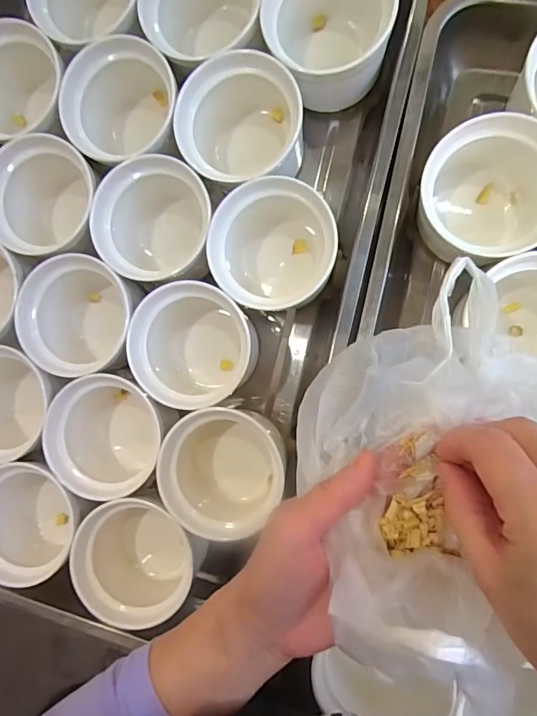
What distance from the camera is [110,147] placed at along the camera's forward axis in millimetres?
435

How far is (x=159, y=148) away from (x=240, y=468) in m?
0.276

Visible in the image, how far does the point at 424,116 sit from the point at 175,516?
0.362m

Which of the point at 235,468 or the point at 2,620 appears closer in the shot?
the point at 235,468

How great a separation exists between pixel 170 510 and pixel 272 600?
0.482ft

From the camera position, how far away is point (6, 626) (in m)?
1.447

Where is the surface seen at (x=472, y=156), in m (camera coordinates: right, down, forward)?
(0.164, -0.162, 0.373)

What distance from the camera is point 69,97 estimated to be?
371 mm

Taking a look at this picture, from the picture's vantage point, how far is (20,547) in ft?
1.350

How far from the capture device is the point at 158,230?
422 millimetres

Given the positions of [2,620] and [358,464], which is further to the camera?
[2,620]

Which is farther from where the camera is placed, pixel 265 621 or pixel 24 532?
pixel 24 532

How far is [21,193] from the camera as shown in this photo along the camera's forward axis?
15.99 inches

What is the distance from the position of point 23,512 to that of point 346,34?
511 millimetres

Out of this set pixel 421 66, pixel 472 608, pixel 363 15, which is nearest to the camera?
pixel 472 608

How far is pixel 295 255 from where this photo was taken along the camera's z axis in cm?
40.4

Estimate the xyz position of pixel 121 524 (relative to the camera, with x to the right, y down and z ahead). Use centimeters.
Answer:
(-13.3, 15.1, 42.2)

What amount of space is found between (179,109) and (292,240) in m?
0.134

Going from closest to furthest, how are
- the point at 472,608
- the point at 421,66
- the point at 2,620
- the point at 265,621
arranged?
the point at 472,608 → the point at 265,621 → the point at 421,66 → the point at 2,620

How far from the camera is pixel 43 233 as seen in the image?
0.431m

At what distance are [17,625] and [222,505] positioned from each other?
1.455 m

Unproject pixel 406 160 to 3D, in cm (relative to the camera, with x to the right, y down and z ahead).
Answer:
(10.5, -15.1, 35.5)

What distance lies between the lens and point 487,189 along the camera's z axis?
37.7 centimetres
